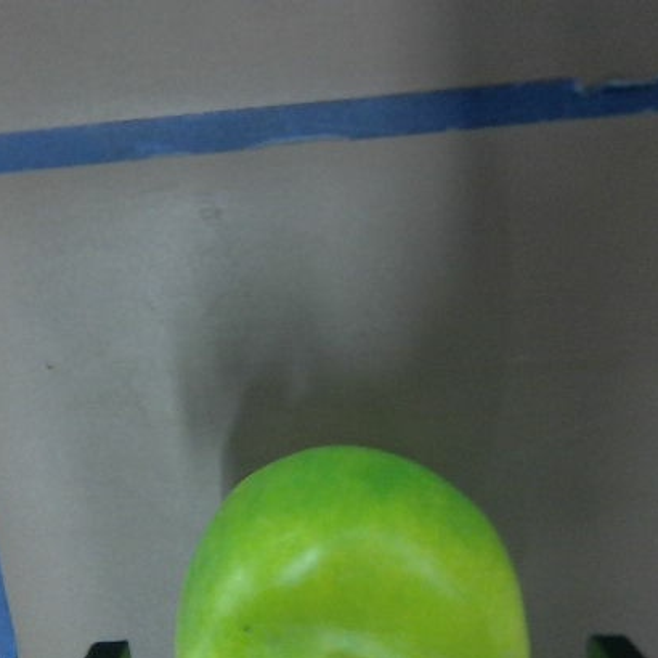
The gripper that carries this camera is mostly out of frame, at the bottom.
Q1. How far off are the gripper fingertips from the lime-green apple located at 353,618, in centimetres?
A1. 1.2

